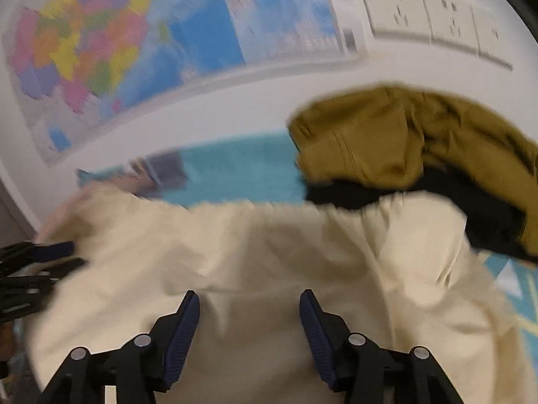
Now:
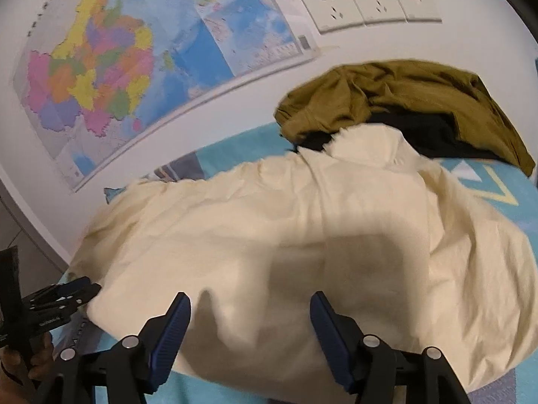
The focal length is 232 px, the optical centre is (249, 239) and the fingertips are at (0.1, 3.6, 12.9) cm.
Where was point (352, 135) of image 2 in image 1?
[409, 214]
